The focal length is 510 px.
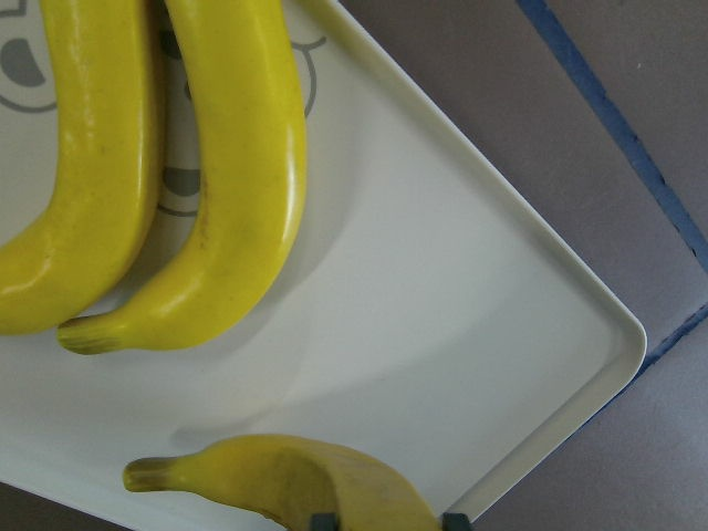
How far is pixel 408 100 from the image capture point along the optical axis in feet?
0.72

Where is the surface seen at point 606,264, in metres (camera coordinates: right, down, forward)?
(0.141, -0.002, 0.288)

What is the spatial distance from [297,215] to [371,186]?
0.05m

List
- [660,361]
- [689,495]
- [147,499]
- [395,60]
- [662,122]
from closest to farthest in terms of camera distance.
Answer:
[395,60] < [662,122] < [147,499] < [660,361] < [689,495]

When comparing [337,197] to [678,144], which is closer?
[337,197]

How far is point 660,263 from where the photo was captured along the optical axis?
0.971 ft

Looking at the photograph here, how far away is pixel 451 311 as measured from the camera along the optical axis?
275 mm

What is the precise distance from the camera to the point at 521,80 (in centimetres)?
23.2

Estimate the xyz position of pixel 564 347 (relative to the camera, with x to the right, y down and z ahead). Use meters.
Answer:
(0.124, 0.047, 0.304)

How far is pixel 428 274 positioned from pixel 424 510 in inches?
5.16

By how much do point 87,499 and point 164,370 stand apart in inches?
3.60

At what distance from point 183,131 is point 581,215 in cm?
20.0

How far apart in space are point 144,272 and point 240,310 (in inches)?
2.07

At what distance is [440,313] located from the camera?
0.27 m

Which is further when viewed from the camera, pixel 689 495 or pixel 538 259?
pixel 689 495

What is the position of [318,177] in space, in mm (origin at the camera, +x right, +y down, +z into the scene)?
(-16, -40, 229)

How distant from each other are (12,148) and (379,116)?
14.8 centimetres

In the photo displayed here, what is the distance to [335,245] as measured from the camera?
9.63 inches

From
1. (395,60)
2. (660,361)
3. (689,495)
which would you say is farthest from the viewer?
(689,495)

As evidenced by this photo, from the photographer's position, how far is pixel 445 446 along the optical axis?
318 mm

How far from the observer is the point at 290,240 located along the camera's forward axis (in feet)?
0.66

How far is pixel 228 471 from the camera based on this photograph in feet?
0.75

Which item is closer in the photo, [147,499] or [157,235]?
[157,235]
